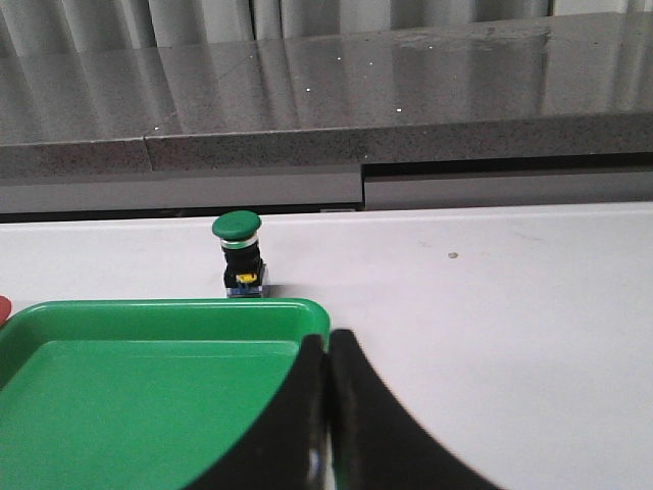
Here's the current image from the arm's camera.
Q: For the green button, what's the left/right correction for the gripper (centimetres)? Answer in a sentence.
A: Relative to the jaws, the side-to-side position of the green button is 7.1 centimetres left.
Q: Estimate how much forward motion is left before the fingertips draw even with the green button. Give it in centimetres. Answer in a sentence.
A: Projected onto the approach axis, the distance from the fingertips to the green button comes to 26.5 centimetres.
